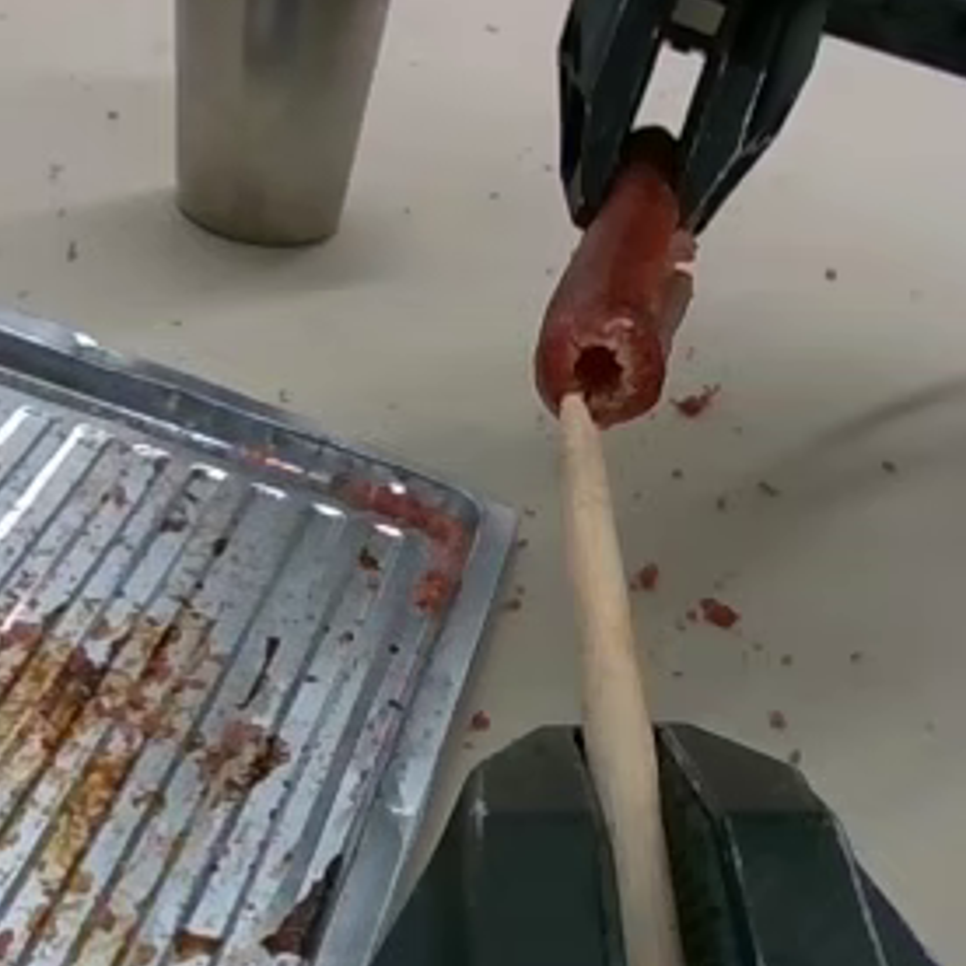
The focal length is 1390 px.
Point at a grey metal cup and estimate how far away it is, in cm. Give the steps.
Position in the image: (281, 47)
Edges: (175, 31), (374, 75)
Size in pixels = sqrt((374 - 175)^2 + (75 - 31)^2) = 204 px
Real size ≈ 5.4 cm
Depth = focal length * real size / size in pixels = 1390 * 5.4 / 204 = 36.8 cm
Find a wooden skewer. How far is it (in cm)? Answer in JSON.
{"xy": [603, 684], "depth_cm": 10.8}
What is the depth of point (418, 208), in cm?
44.1
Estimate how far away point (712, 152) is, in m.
0.230
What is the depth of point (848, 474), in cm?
37.2
